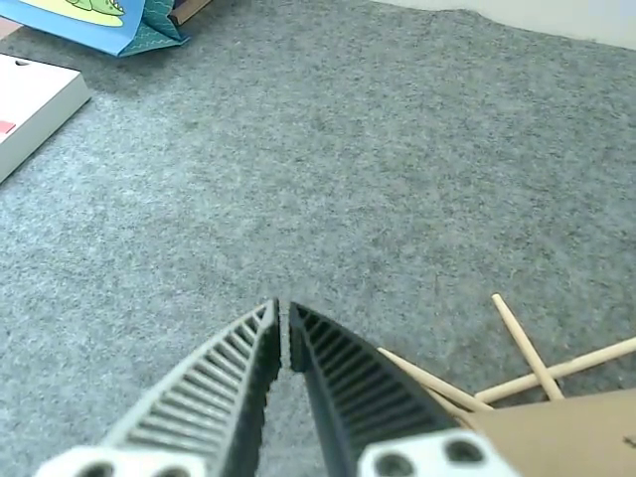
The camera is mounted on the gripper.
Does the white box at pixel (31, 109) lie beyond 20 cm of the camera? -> yes
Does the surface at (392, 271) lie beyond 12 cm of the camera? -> yes
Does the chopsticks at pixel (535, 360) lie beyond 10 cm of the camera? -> yes
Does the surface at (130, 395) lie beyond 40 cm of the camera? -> no
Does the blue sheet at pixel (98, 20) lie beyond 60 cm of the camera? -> no
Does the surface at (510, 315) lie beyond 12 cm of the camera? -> yes
